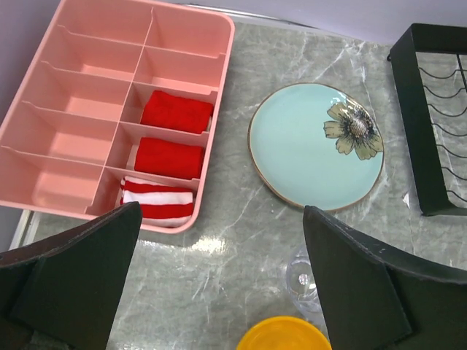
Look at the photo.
(1) How far forward until the jaws are level with the pink plastic compartment tray @ (44, 131)? (Unit: cm)
Solution: Approximately 20.0 cm
(2) How far is the fingertip position from the orange bowl @ (281, 334)? (Unit: cm)
Solution: Approximately 23.5 cm
(3) what's the side-to-side gap from the fingers to the pink plastic compartment tray @ (44, 131)
(Unit: cm)
Solution: Left 24.7 cm
